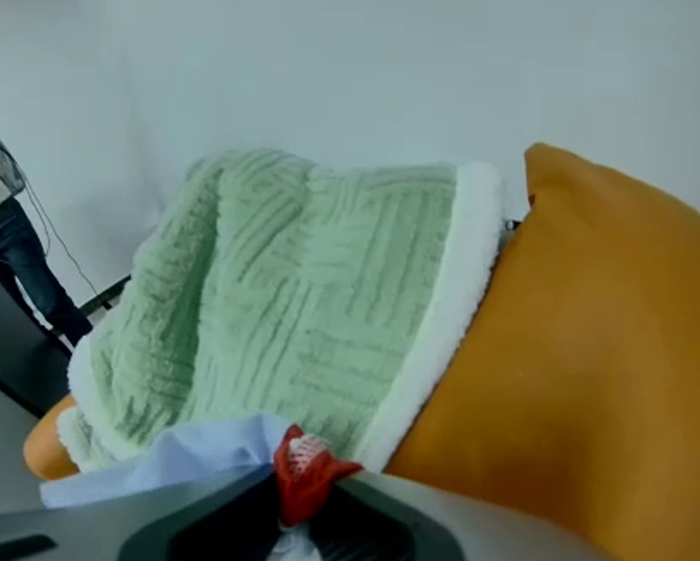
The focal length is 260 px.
Q: Can you tell how far pixel (293, 320) is from the camera?
A: 6.9 inches.
Q: Estimate the distance between the camera and the blanket at (296, 300).
A: 7.2 inches.
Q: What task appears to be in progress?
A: The gripper appears to be handling a piece of fabric on or near the furniture.
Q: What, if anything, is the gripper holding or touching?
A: The gripper appears to be touching a red and white item and a pale, cloth-like material at its jaws.
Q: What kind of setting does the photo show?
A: An indoor room with plain, pale walls.
